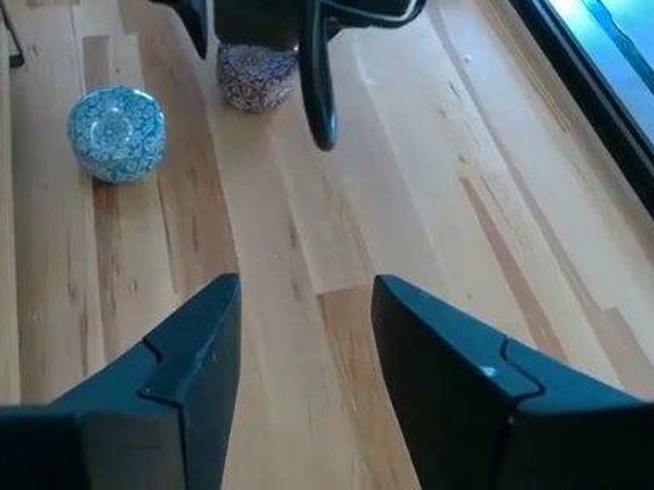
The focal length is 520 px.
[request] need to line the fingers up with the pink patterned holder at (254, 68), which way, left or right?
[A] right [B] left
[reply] B
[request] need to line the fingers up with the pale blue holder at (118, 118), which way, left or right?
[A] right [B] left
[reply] B
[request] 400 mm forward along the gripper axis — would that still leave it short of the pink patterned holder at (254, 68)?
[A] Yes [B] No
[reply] B
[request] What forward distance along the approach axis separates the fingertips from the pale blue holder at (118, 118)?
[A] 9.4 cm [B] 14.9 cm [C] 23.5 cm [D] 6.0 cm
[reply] C
